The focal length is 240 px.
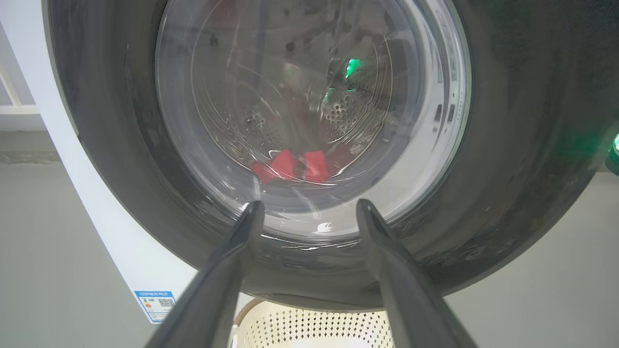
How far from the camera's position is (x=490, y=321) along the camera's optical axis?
0.574m

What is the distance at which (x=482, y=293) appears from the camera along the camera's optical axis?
0.641m

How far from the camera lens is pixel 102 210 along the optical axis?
0.319m

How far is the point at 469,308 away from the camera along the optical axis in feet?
1.959

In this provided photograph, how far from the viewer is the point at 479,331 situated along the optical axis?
0.549 m

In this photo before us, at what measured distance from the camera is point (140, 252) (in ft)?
1.205

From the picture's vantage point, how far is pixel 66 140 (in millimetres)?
269

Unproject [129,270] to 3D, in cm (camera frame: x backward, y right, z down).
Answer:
(-38.5, -29.7, 14.1)

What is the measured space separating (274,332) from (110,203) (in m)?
0.375

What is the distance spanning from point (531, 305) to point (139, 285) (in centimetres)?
95.5

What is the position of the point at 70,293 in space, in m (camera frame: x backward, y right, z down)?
(-0.494, -0.524, 0.238)

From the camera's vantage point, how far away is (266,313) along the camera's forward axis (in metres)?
0.437
